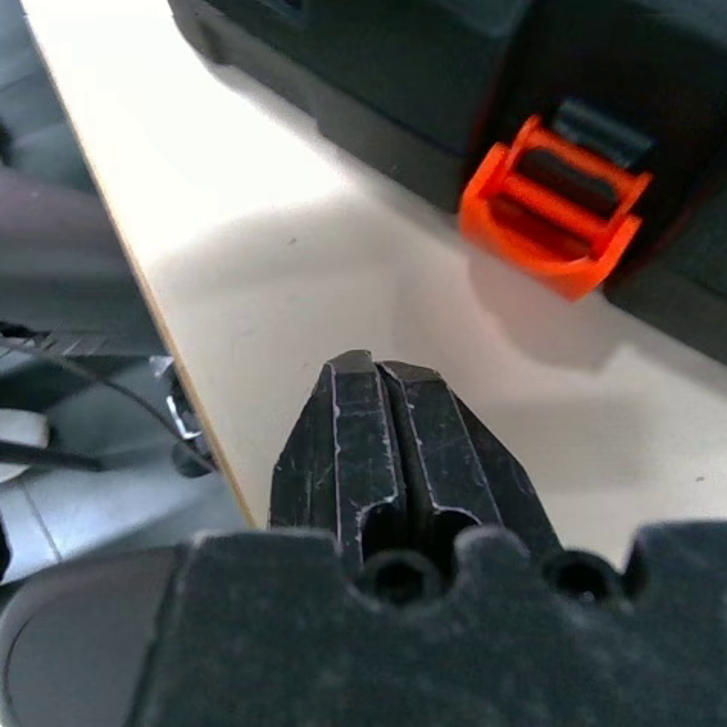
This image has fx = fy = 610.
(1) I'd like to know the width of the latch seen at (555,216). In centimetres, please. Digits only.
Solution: 2.9
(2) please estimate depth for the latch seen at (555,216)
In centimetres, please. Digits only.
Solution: 10.8
